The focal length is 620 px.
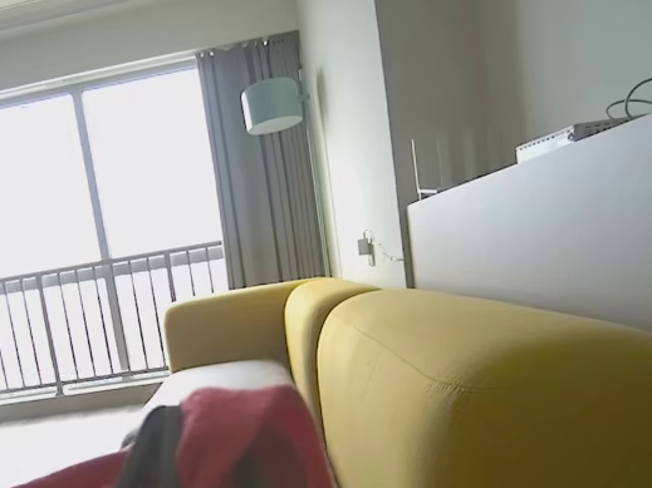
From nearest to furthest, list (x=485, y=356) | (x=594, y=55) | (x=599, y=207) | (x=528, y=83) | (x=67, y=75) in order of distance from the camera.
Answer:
(x=485, y=356), (x=599, y=207), (x=594, y=55), (x=528, y=83), (x=67, y=75)

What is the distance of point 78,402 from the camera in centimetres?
347.7

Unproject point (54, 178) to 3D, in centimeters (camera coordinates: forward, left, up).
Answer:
(353.6, 157.7, 39.9)

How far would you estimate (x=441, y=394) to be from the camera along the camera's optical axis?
2.143ft

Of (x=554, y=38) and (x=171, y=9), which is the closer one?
(x=554, y=38)

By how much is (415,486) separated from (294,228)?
290.1cm

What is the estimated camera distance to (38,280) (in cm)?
351.8

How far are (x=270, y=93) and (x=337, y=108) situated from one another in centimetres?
58.8

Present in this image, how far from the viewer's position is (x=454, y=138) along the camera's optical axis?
1873 millimetres

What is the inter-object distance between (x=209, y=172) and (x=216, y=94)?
42.6cm

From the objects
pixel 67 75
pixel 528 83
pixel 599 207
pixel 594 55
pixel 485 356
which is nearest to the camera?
pixel 485 356

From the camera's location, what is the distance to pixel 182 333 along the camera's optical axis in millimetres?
2726

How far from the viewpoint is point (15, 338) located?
3.514 meters

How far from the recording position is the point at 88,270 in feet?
11.681

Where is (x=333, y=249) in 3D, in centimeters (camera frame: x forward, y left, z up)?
(340.1, -3.8, -3.5)

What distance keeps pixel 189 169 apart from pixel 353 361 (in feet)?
8.949

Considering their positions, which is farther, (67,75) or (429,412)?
(67,75)

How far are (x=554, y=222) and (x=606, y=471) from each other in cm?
46.8

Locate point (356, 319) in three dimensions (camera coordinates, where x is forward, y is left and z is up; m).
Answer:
(1.242, -0.058, -0.148)

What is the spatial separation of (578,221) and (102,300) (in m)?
3.130

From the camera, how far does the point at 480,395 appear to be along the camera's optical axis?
0.621 metres

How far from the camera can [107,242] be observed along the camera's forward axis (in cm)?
357.3

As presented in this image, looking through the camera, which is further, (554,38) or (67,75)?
(67,75)
